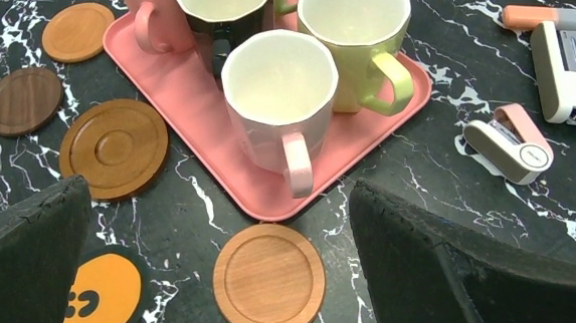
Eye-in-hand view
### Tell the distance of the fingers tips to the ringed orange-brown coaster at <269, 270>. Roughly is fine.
0.22 m

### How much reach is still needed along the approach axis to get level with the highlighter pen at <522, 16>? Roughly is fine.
0.28 m

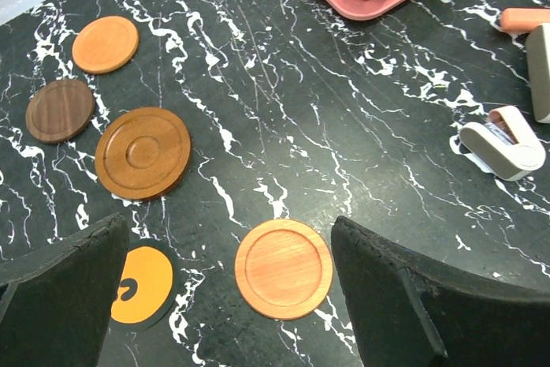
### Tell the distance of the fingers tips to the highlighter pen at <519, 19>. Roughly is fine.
0.40 m

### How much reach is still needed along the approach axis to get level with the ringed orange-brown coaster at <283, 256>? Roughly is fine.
0.07 m

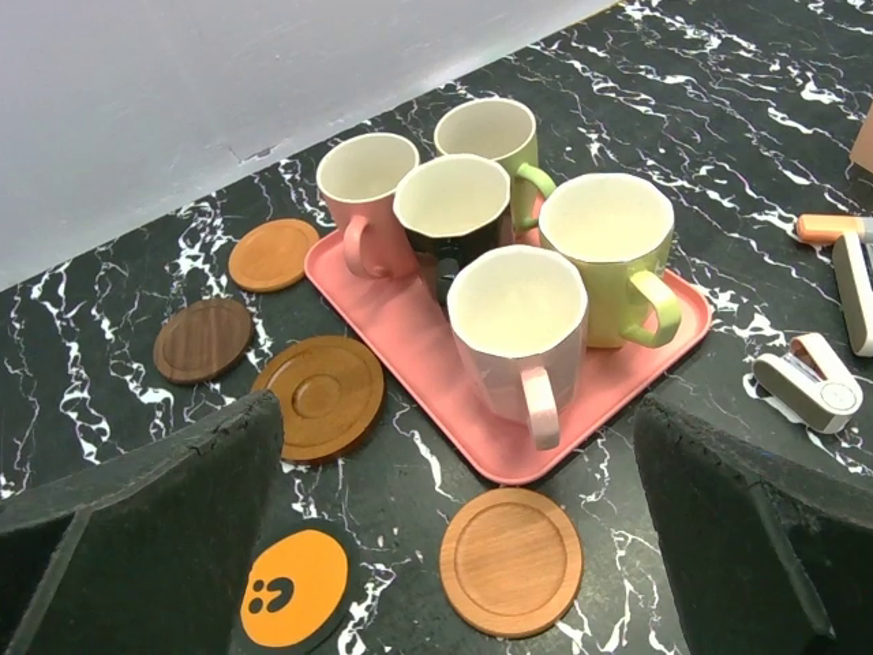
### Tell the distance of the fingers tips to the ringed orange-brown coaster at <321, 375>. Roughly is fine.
0.34 m

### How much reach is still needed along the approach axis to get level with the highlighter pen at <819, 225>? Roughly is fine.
0.28 m

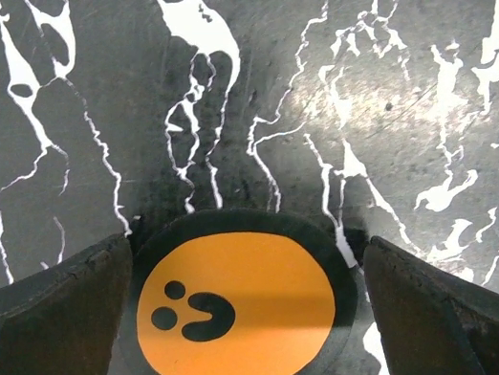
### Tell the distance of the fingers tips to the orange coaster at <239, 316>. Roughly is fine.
0.03 m

